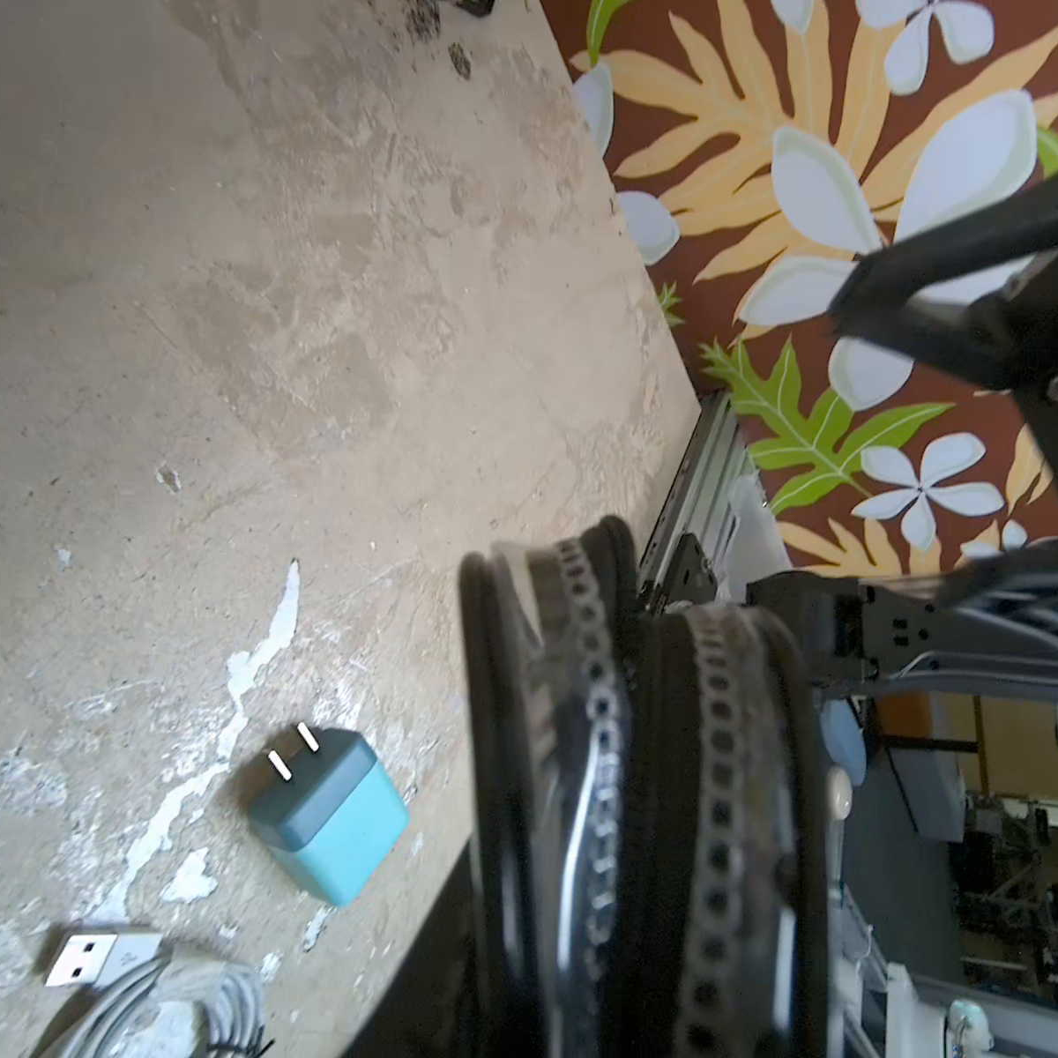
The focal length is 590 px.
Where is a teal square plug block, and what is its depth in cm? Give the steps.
Position in the image: (327, 817)
Edge pixels: (272, 751), (382, 861)
Size in pixels = √((382 − 272)² + (861 − 751)²) = 156 px
Physical size ≈ 5.8 cm
Distance from the camera = focal length × physical size ÷ size in pixels = 590 × 5.8 ÷ 156 = 21.9 cm
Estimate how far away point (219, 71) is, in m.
0.240
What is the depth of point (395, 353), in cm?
29.7
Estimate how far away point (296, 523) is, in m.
0.246
